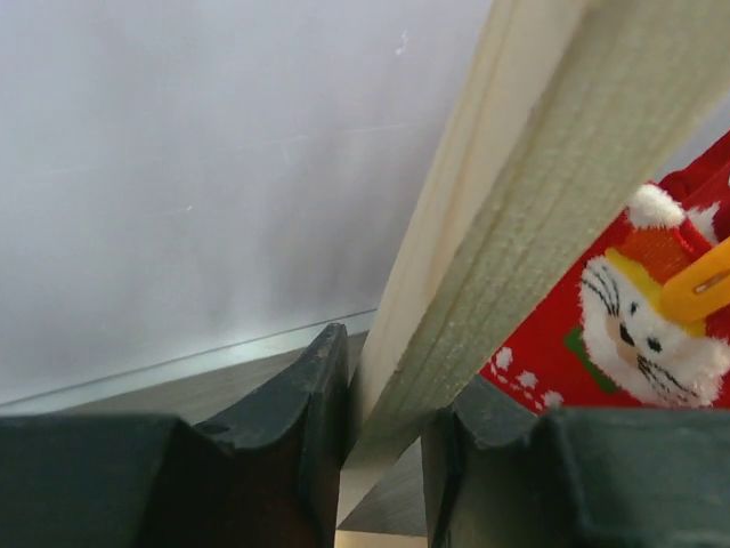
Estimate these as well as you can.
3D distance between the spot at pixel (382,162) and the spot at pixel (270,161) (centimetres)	7.9
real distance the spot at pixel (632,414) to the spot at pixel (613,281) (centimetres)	25.6
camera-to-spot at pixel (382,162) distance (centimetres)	34.4
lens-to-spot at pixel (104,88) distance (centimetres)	23.8
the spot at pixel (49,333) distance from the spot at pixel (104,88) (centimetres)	21.0
